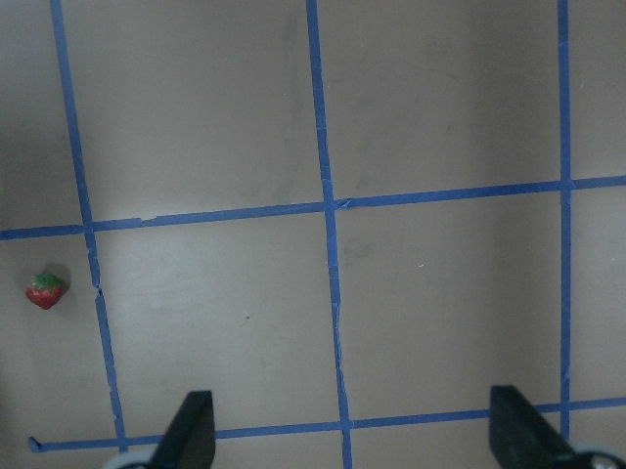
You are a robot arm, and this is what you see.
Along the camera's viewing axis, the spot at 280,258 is 46 cm out.
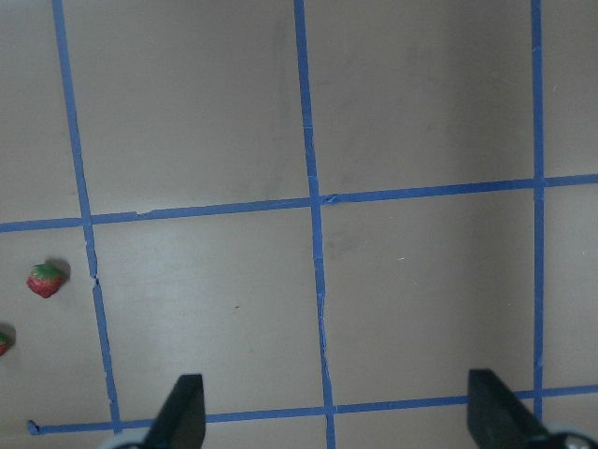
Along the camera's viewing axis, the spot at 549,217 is 46 cm out.
